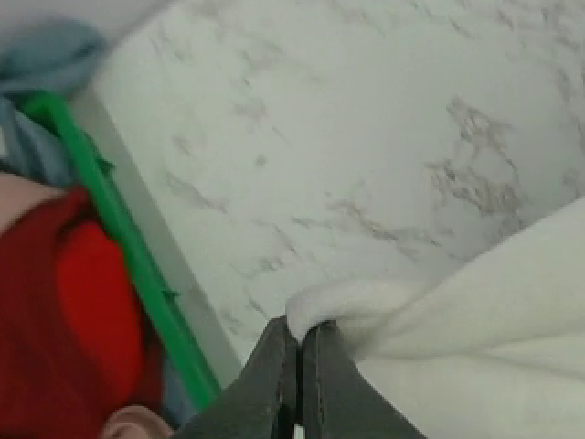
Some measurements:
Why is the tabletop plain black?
It isn't; it's white with greyish marbling.

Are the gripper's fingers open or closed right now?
Closed, pinching some fabric.

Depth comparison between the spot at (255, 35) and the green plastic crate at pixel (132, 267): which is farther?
The spot at (255, 35).

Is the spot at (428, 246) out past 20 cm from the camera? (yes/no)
Yes.

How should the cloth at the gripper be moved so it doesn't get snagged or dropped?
Keep a firm pinch on it and lift it slowly, letting the loose part hang free.

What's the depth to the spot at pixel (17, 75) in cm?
56.5 cm.

